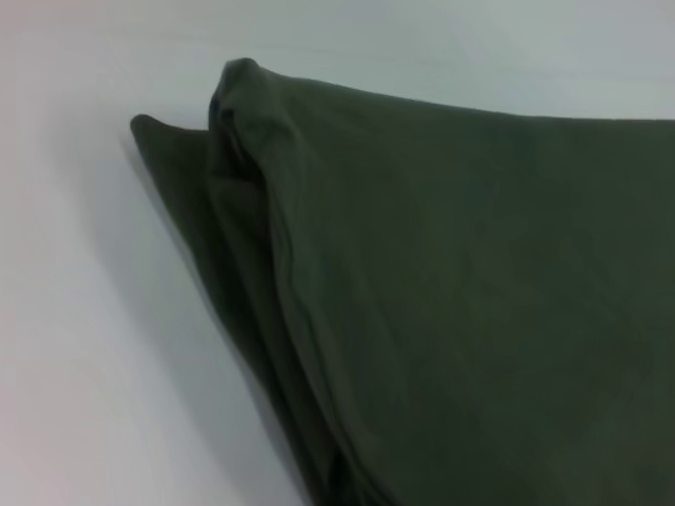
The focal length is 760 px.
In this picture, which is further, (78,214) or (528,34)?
(528,34)

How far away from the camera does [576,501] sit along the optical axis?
0.245 metres

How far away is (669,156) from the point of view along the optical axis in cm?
46.6

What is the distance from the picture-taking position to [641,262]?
1.201ft

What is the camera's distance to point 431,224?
0.324 m

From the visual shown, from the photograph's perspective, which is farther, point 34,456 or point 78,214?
point 78,214

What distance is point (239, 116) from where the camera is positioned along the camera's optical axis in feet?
0.951

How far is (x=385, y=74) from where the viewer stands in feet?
1.375

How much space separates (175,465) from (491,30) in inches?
16.07

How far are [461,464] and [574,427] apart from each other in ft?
0.175

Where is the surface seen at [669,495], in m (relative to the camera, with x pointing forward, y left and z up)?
(0.264, -0.113, -0.083)

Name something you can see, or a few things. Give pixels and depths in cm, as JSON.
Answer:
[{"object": "shirt", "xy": [474, 320], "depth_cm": 29.1}]

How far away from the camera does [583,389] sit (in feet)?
0.939

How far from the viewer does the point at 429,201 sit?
0.335 m

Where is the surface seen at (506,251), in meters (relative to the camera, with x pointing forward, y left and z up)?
(0.333, -0.074, 0.001)

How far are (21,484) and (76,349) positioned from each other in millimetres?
44

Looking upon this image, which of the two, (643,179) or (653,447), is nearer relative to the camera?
(653,447)
